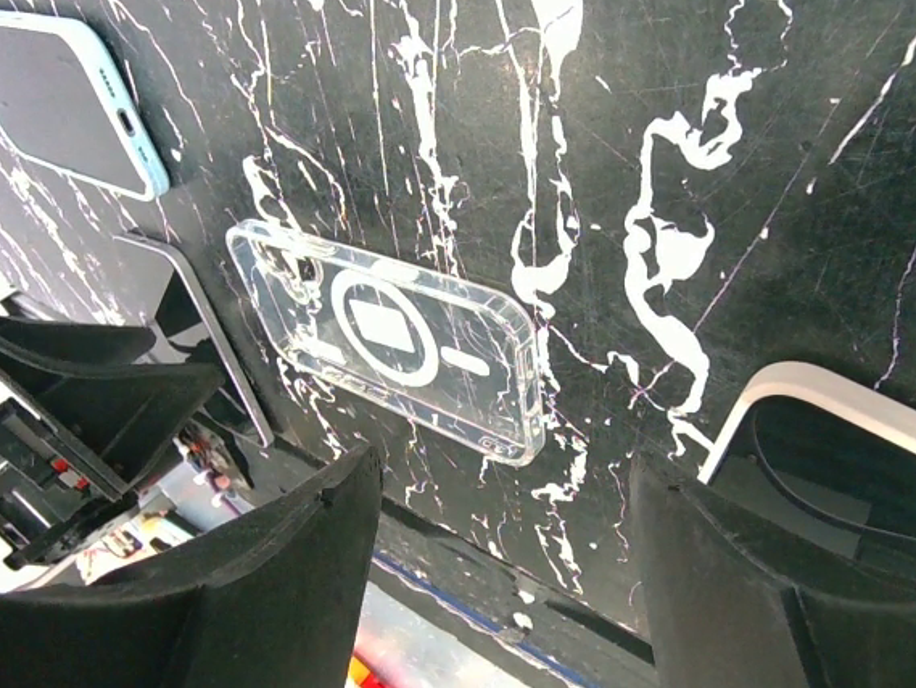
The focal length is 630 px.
Input: From the fingertips, how far forward (along the gripper axis) is the phone case seen at (87, 47) (mm)?
Output: 178 mm
Input: Where does the phone case seen at (87, 47) sit, left or right, with respect to the gripper?
Output: left
